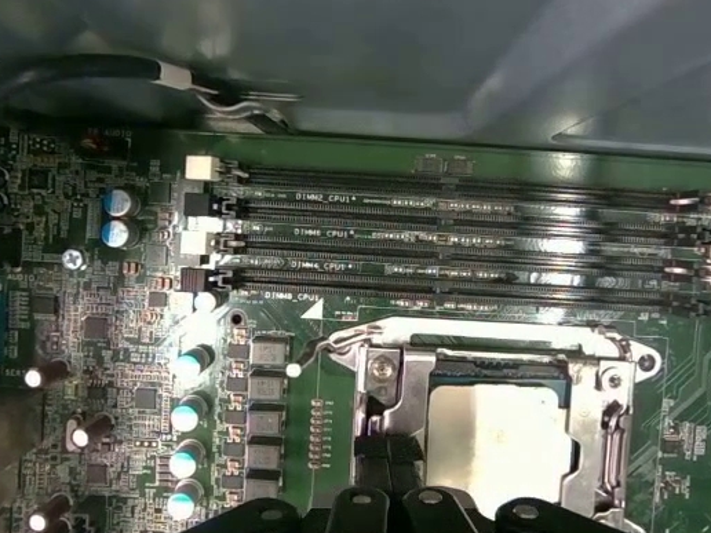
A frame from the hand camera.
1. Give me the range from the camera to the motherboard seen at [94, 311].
16.8 centimeters
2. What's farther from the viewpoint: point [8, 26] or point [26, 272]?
Point [26, 272]
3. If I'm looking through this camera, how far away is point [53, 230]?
16.6 centimeters
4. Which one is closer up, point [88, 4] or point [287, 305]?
Point [88, 4]
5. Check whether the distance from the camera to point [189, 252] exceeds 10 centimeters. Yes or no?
Yes
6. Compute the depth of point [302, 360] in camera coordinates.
16.9 centimeters
